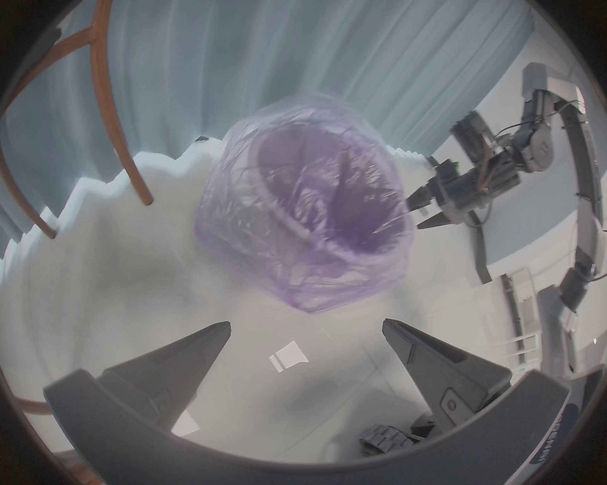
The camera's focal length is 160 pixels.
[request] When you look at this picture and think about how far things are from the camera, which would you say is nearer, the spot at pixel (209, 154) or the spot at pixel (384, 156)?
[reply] spot at pixel (384, 156)
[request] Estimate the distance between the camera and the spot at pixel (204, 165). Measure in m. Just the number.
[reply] 0.428
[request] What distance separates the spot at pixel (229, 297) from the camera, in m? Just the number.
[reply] 0.301
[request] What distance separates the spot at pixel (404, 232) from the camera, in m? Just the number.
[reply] 0.193
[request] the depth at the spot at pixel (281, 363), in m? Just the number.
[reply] 0.274
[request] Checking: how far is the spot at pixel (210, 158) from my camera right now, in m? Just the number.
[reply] 0.450
